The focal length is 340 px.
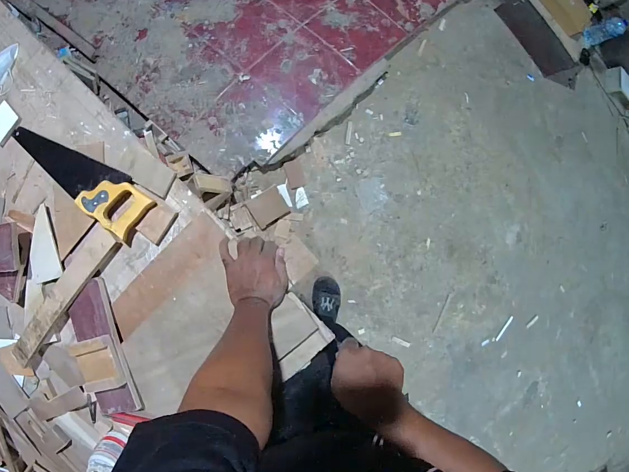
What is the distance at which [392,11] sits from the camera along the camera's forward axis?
1163 millimetres

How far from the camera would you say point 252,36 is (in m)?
1.142

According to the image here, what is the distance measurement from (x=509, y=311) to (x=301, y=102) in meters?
1.387

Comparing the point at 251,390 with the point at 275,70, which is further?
the point at 275,70

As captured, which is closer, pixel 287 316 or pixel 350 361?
pixel 350 361

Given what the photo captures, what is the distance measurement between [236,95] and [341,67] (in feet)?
1.314

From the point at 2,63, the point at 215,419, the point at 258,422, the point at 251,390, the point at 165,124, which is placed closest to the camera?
the point at 215,419

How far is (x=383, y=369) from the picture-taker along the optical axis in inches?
15.74

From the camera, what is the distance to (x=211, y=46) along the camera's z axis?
113.1cm

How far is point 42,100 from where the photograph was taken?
0.534 m

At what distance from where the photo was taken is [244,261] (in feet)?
1.865

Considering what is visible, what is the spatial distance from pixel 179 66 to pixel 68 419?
4.020ft

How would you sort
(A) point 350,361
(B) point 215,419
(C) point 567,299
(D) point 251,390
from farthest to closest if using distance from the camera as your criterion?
(C) point 567,299, (A) point 350,361, (D) point 251,390, (B) point 215,419

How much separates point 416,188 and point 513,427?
5.249ft

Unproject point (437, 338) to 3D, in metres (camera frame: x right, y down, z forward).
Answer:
(0.580, 0.458, 1.472)

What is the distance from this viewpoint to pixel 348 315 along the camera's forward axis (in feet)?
4.596

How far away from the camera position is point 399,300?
4.647 feet

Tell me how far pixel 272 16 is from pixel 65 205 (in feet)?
3.398

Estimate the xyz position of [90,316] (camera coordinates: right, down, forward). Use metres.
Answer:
(-0.437, 0.148, 0.554)

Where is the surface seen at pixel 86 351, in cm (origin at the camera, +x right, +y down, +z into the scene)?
(-42.6, 20.8, 51.3)

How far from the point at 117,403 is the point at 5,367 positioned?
1.219 feet

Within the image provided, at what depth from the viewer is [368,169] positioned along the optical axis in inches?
53.18
